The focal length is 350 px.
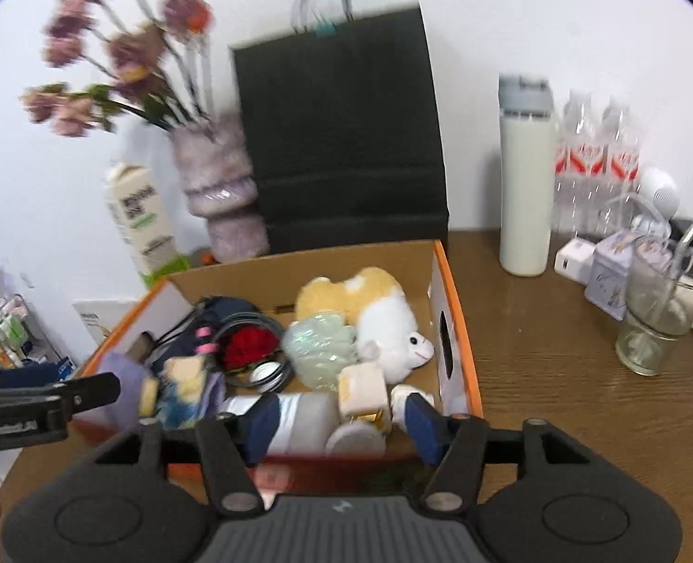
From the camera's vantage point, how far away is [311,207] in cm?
45.4

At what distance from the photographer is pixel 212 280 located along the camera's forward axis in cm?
38.8

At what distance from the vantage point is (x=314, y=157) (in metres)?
0.417

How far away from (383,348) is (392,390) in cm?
3.3

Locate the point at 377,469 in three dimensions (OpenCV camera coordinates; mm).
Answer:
(16, 97, 161)

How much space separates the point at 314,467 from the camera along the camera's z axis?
0.165 meters

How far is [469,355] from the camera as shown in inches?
7.79

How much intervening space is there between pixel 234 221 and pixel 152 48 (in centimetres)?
28.9

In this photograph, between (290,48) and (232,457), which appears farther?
(290,48)

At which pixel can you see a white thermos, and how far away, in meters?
(527,181), 0.325 meters

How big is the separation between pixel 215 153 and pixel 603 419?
0.532 metres

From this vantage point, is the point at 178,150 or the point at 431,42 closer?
the point at 431,42

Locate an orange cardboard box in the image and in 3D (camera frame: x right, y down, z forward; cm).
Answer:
(463,344), at (7.4, 3.8, 20.7)

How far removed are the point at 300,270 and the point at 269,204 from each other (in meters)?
0.147

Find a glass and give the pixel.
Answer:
(650, 326)

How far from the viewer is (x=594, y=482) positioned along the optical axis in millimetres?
48

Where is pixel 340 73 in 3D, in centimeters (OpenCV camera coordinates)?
(-0.6, -24.3, 35.3)

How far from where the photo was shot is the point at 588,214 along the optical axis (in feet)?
1.323

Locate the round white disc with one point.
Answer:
(354, 439)

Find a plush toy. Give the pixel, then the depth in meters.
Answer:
(390, 326), 0.272 meters

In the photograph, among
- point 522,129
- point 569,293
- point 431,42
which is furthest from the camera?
point 431,42

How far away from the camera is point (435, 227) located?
0.421 meters
